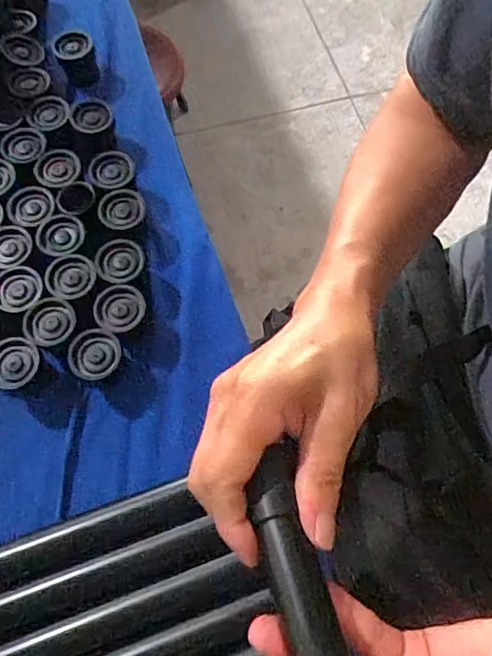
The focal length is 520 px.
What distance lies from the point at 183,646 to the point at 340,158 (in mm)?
1168

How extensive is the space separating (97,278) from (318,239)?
2.926ft

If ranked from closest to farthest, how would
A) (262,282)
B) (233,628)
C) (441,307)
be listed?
(233,628) → (441,307) → (262,282)

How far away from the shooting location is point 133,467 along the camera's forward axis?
36.1 cm

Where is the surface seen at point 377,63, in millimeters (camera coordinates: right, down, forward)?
(344, -696, 1344)

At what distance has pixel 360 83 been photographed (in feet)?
4.417

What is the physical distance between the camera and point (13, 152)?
0.399 m

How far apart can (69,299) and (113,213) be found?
0.074m

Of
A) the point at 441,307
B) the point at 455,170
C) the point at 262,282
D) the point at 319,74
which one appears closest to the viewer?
the point at 455,170

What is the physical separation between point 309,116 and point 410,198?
104.7 centimetres

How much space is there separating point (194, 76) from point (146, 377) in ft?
3.233

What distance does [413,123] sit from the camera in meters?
0.355

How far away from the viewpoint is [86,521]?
32.2 centimetres

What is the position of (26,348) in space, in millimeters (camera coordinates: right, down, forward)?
(-147, 14, 347)

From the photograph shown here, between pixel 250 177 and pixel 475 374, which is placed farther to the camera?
pixel 250 177

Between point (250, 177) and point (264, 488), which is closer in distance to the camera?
point (264, 488)

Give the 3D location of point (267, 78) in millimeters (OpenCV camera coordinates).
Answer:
(54, -622, 1274)

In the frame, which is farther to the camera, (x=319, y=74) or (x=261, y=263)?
(x=319, y=74)

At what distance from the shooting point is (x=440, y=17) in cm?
32.4

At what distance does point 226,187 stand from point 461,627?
42.08 inches

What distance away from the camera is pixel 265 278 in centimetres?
114.0

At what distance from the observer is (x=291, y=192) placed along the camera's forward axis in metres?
1.226

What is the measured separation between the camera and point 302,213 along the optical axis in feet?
4.002
